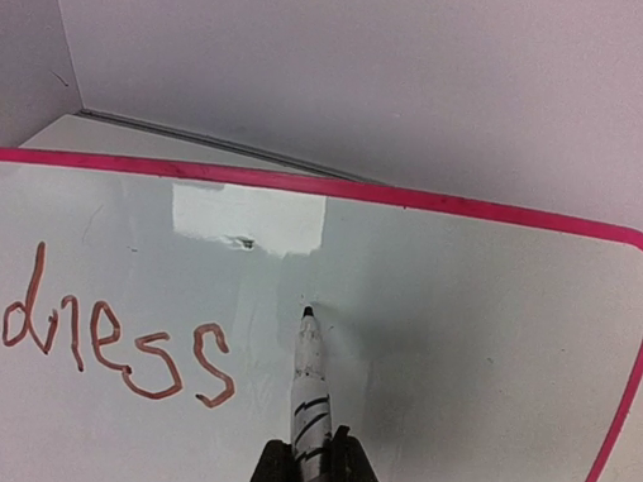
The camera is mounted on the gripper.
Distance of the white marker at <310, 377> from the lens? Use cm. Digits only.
11
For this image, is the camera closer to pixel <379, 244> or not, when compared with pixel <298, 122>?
yes
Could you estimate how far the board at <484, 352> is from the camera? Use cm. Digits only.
14
